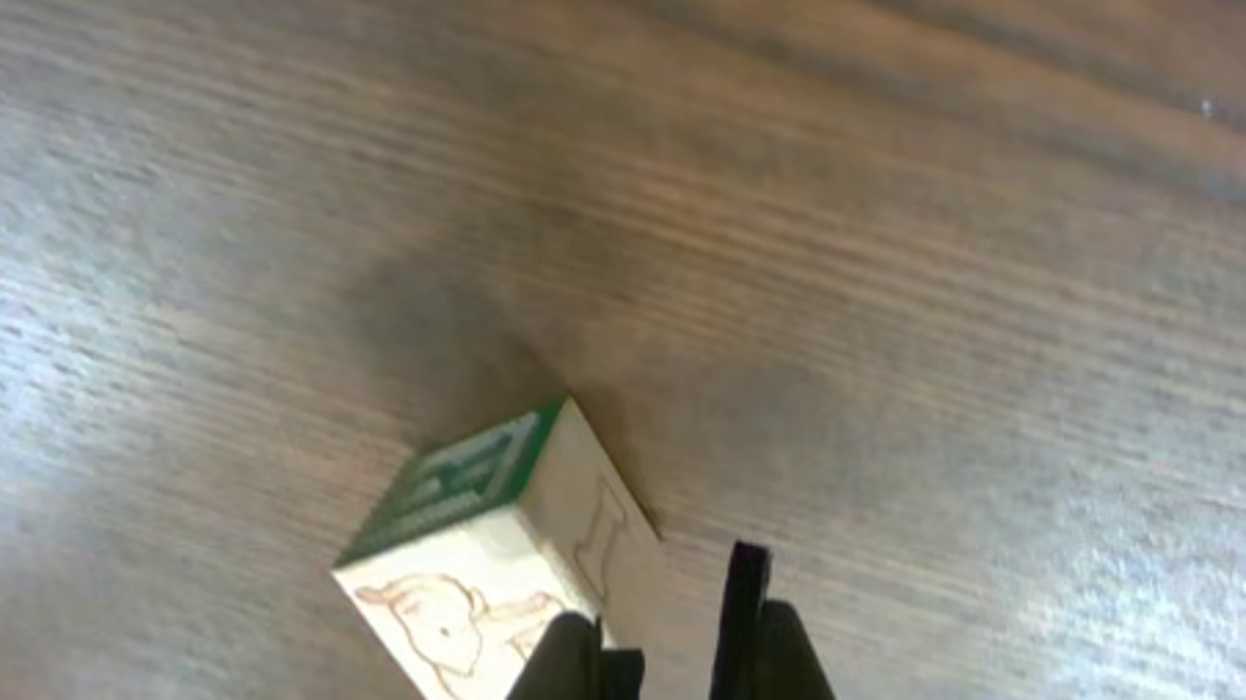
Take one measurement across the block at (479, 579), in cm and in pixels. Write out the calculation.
Actual size ≈ 4.0 cm
Opposite edges: (381, 638), (627, 491)
Size in pixels = √((627 - 381)² + (638 - 491)²) = 287 px
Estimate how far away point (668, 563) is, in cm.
14.2
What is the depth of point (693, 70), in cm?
11.2
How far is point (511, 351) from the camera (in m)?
0.132
